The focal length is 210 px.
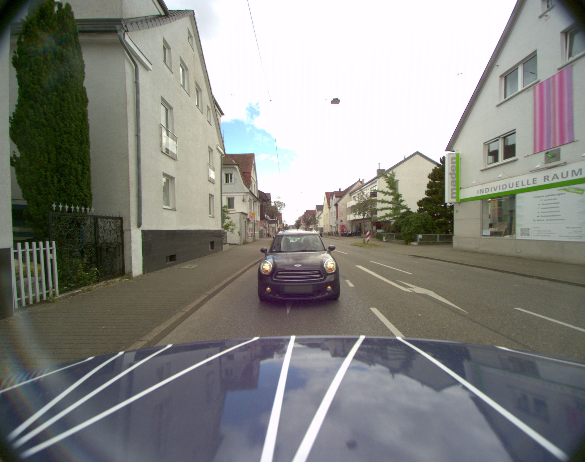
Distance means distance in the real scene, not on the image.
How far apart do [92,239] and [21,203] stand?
135 centimetres

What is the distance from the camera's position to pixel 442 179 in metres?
18.7

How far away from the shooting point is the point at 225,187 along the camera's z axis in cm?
2379

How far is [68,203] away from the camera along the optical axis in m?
4.83

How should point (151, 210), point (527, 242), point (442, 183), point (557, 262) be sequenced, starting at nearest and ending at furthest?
1. point (151, 210)
2. point (557, 262)
3. point (527, 242)
4. point (442, 183)

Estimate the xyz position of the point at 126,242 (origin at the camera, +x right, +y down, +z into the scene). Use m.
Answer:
(-5.04, 0.26, 6.18)

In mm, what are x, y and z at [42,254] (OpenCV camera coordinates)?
(-5756, 490, 4713)

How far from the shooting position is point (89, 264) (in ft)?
17.1

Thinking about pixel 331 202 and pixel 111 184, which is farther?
pixel 331 202

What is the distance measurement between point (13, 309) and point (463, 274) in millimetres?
12057

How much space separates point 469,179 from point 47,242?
59.0 feet

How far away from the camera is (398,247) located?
56.7 ft

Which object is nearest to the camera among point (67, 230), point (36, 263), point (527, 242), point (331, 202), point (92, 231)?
point (36, 263)

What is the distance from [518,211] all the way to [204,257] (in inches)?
628

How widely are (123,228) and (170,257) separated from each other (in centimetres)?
243

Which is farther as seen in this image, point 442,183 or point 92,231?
point 442,183

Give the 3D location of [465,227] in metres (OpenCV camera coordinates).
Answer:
(10.59, -0.35, 12.63)

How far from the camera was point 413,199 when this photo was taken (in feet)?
100

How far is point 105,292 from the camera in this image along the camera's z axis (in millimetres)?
5402

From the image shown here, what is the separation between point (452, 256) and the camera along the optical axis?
38.3 feet

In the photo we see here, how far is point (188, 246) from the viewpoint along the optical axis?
9826mm

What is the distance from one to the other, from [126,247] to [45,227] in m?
1.75

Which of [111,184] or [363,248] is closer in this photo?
[111,184]
